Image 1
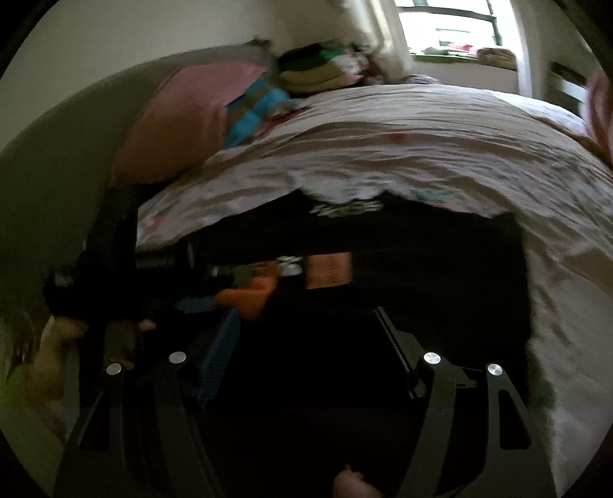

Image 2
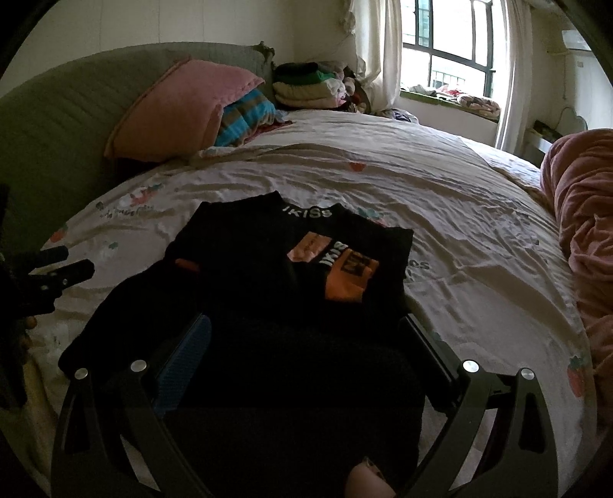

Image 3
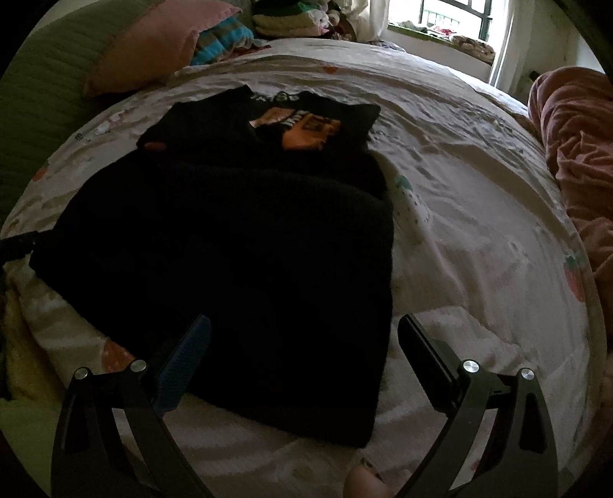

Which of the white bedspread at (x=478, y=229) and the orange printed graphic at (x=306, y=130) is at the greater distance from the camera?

the orange printed graphic

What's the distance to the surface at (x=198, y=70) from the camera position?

505 mm

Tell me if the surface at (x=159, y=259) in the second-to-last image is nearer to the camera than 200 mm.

no

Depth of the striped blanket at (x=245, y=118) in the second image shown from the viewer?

768 mm

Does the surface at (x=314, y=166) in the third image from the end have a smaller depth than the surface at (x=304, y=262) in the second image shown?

no

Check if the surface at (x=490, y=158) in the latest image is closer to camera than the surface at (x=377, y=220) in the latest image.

no

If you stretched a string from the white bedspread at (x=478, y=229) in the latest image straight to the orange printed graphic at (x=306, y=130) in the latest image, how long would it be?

238 mm

